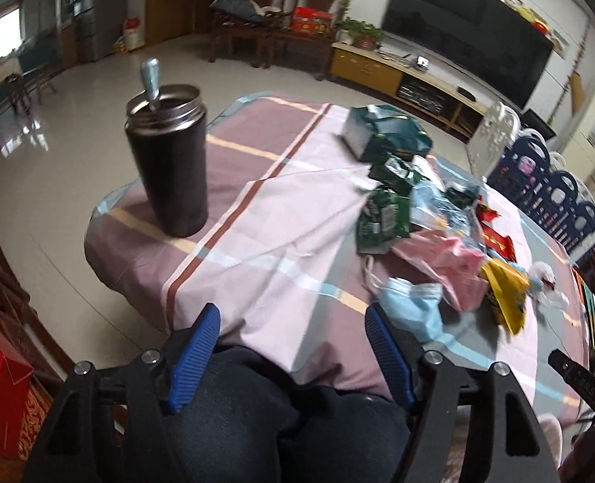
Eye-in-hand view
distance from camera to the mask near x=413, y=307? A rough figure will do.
236mm
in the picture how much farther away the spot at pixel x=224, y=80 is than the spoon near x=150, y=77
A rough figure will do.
1604mm
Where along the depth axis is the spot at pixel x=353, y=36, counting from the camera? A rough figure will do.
1690mm
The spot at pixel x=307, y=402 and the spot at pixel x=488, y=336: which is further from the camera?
The spot at pixel x=488, y=336
